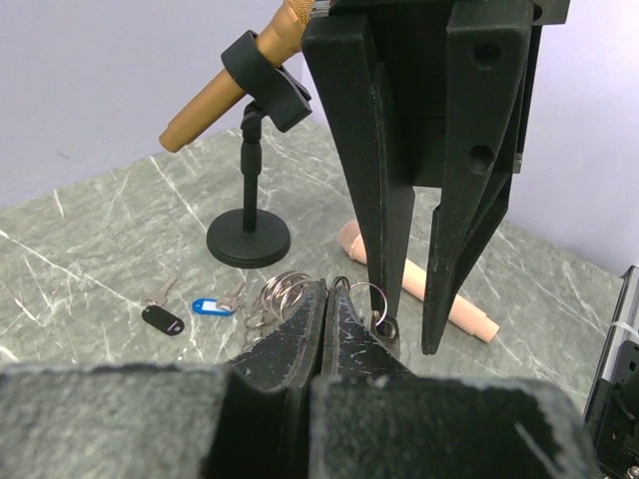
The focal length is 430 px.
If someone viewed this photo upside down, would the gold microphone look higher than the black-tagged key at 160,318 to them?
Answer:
No.
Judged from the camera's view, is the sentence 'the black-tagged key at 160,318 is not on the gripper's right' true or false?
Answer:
True.
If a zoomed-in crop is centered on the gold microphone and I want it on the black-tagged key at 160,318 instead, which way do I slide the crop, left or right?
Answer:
Left.
